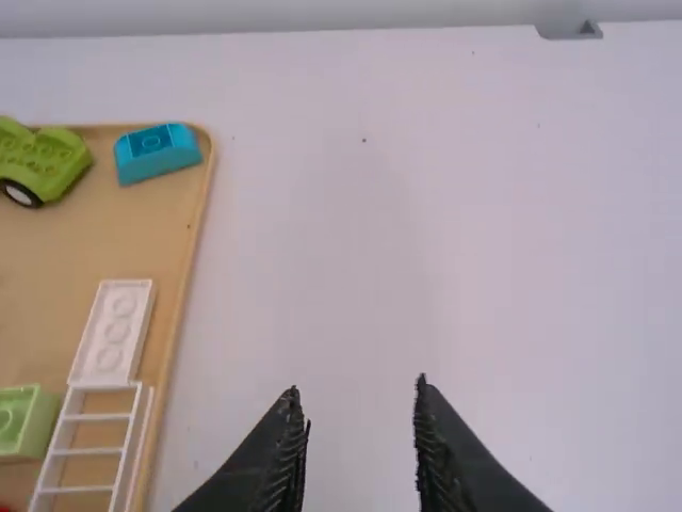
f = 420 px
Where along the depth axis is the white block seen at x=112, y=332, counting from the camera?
About 23.7 centimeters.
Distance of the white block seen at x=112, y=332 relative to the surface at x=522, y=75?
About 40.3 centimeters.
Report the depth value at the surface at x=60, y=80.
About 39.3 centimeters.
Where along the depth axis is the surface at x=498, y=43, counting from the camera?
About 42.5 centimeters.
